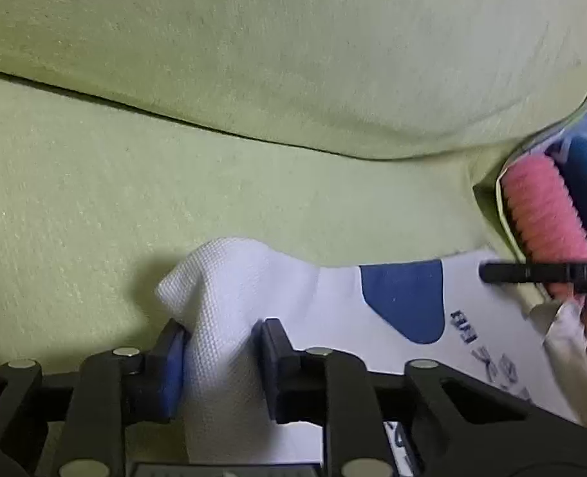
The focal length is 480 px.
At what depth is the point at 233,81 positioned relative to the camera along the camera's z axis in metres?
0.256

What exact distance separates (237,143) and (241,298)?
0.488 ft

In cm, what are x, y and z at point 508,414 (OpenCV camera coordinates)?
(4.1, 3.3, 7.9)

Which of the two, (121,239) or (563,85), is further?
(563,85)

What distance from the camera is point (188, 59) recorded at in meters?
0.229

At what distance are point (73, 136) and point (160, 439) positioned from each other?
0.136m

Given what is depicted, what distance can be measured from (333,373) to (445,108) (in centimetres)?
35.5

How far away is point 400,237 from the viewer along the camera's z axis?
14.15 inches

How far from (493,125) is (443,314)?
1.029 feet

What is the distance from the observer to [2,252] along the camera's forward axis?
5.39 inches

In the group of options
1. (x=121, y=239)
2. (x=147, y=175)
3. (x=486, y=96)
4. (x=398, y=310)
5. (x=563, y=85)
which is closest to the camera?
(x=121, y=239)

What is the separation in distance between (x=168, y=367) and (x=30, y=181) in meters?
0.105

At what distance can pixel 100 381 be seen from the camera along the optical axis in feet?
0.281

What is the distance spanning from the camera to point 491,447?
0.066m

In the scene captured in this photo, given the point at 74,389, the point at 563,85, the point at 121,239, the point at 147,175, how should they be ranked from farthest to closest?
the point at 563,85 → the point at 147,175 → the point at 121,239 → the point at 74,389

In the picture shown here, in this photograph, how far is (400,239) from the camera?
357 millimetres

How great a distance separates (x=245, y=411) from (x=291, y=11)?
0.198 metres

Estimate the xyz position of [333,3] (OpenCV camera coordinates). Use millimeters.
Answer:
(25, -129, 243)

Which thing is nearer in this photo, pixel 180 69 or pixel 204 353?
pixel 204 353

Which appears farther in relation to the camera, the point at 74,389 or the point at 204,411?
the point at 204,411

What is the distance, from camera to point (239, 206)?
246 mm

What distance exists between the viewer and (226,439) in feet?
0.431

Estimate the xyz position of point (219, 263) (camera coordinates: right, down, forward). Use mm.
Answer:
(-24, 8, 159)
